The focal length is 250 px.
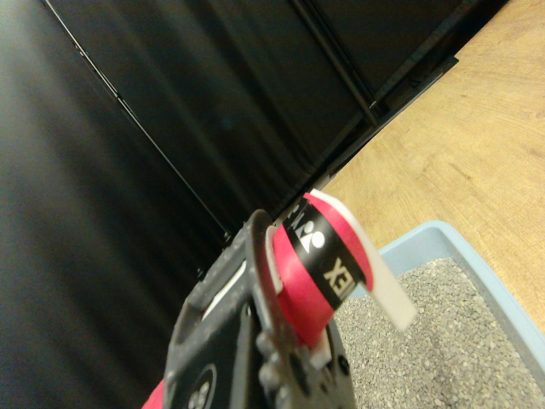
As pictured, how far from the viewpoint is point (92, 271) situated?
0.600m

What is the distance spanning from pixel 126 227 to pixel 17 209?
26.8 centimetres

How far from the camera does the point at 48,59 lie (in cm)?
65.8

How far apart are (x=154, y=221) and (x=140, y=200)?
0.203 feet

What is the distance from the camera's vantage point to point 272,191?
2.016ft

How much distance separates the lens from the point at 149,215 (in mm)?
628

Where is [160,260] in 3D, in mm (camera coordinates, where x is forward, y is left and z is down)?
(617, 244, 187)

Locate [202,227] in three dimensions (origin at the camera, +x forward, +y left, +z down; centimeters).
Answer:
(64.0, 14.7, 10.9)

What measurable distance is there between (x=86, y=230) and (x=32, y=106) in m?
0.364

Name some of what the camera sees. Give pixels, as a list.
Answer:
- red handle [322,260]
- litter [435,341]

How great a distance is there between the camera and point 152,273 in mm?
613

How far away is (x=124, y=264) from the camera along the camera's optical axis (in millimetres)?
599

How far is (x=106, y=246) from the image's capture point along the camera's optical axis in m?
0.598

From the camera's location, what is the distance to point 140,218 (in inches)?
24.56

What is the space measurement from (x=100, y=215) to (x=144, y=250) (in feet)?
0.457
